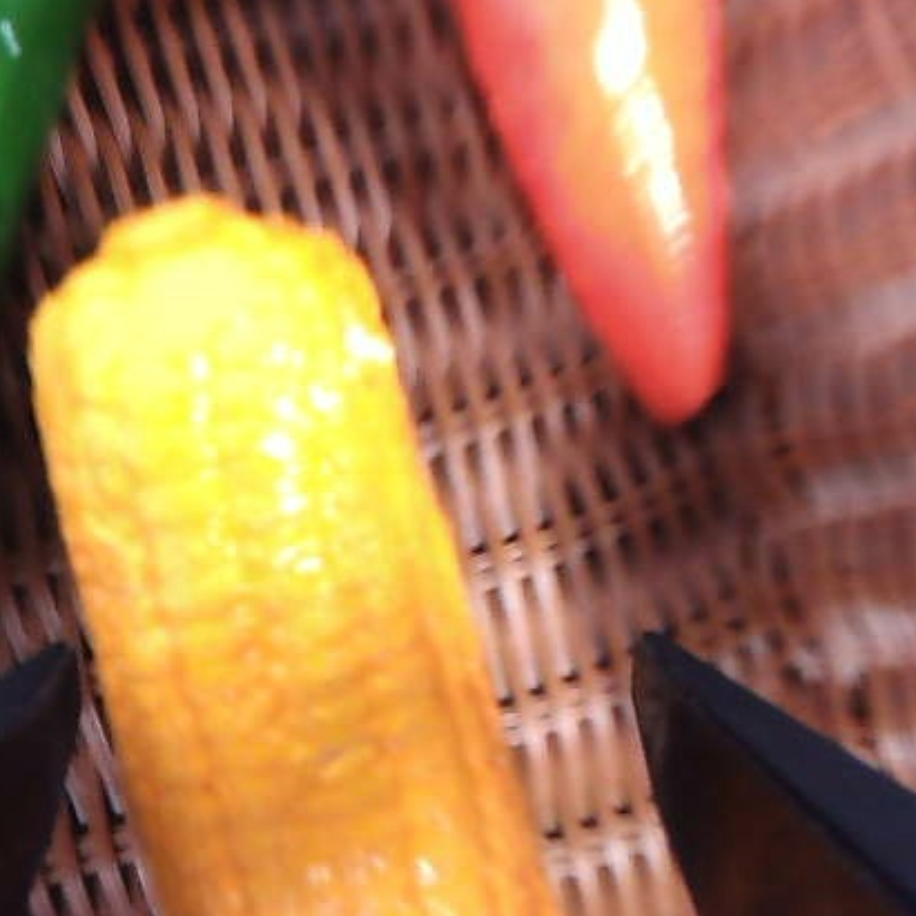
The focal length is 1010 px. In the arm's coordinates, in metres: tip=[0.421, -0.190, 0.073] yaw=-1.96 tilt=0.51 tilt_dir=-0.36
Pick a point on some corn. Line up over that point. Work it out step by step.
Corn: at (288, 622)
Going straight down, the gripper lands at: (368, 665)
Gap right in the picture ≈ -0.009 m
Gap up in the picture ≈ 0.006 m
Picture right, in the arm's axes = (cos(yaw), sin(yaw)) = (cos(-1.96), sin(-1.96)) = (-0.379, -0.925)
Picture up, in the arm's axes = (-sin(yaw), cos(yaw)) = (0.925, -0.379)
Move = gap right · picture right + gap up · picture up = -0.009 · (-0.379, -0.925) + 0.006 · (0.925, -0.379) = (0.009, 0.006) m
Goal = tip + move = (0.421, -0.190) + (0.009, 0.006) = (0.430, -0.184) m
Length of the move = √(0.009² + 0.006²) = 0.011 m
Lined up to begin with (within 0.02 m)? 0.011 < 0.02, so yes
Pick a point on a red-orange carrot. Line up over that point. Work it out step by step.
Red-orange carrot: at (600, 110)
Going straight down, the gripper lands at: (368, 665)
Gap right in the picture ≈ 0.031 m
Gap up in the picture ≈ 0.072 m
Picture right, in the arm's axes = (cos(yaw), sin(yaw)) = (cos(-1.96), sin(-1.96)) = (-0.379, -0.925)
Picture up, in the arm's axes = (-sin(yaw), cos(yaw)) = (0.925, -0.379)
Move = gap right · picture right + gap up · picture up = 0.031 · (-0.379, -0.925) + 0.072 · (0.925, -0.379) = (0.055, -0.056) m
Goal = tip + move = (0.421, -0.190) + (0.055, -0.056) = (0.476, -0.246) m
Length of the move = √(0.055² + (-0.056)²) = 0.078 m
Lined up to begin with (within 0.02 m)? 0.078 ≥ 0.02, so no
